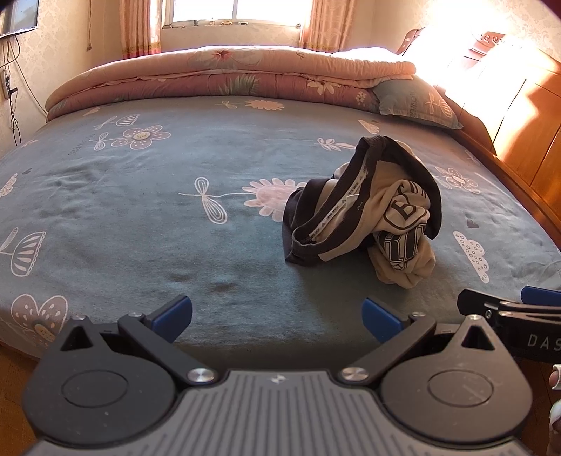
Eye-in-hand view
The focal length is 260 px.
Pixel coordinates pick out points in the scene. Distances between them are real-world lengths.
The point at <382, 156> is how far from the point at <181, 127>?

594 mm

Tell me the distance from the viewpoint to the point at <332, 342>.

278 mm

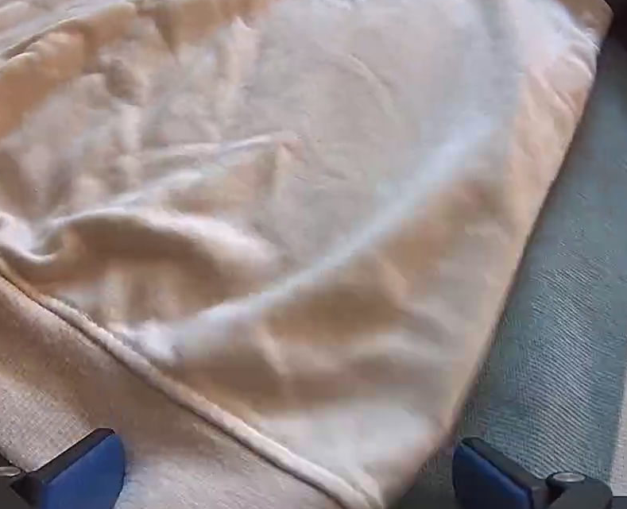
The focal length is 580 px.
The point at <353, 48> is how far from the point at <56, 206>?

149 mm

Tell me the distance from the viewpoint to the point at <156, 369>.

156 mm

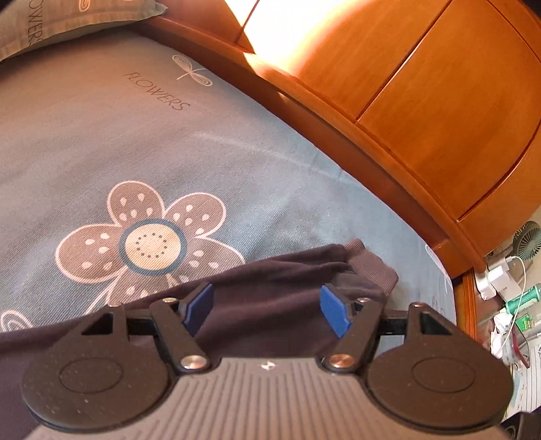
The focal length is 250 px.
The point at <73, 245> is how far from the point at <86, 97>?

221 mm

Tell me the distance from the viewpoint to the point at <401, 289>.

289 mm

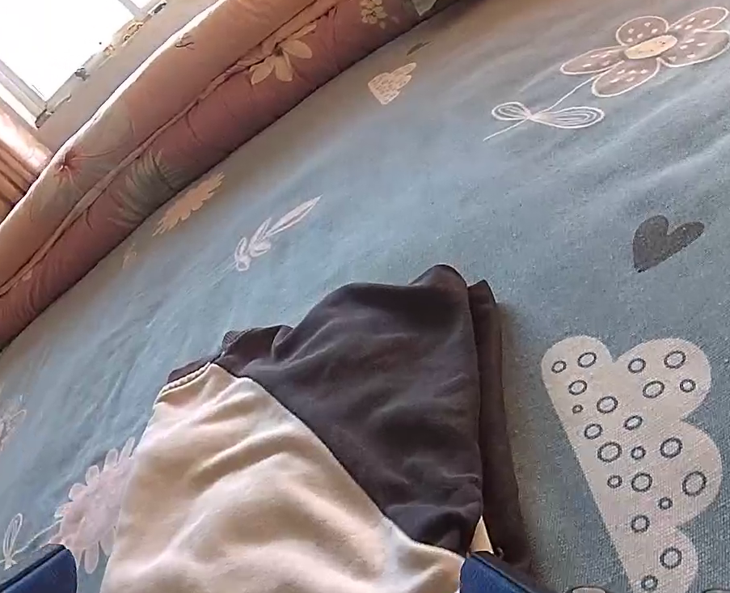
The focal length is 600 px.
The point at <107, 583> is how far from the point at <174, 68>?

922 mm

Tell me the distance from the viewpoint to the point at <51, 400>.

685 mm

